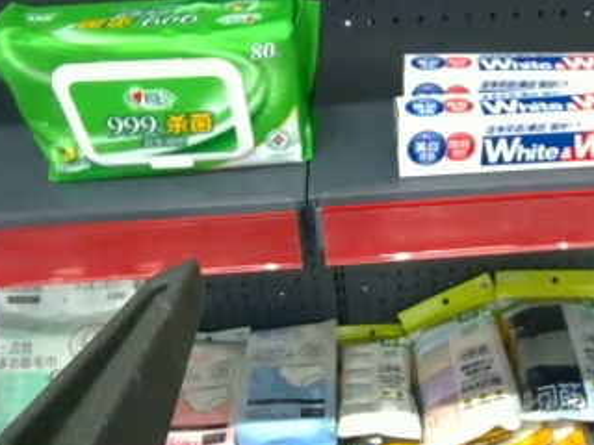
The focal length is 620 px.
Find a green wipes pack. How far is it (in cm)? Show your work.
Location: (149, 78)
Endpoints: (12, 94), (313, 78)
Apparent span = sqrt((313 - 12)^2 + (94 - 78)^2) = 301 px
True span ≈ 18.2 cm
Distance from the camera = focal length * true span / apparent span = 620 * 18.2 / 301 = 37.5 cm
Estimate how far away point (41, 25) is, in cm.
36.5
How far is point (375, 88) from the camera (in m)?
0.525
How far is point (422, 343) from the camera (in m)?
0.787
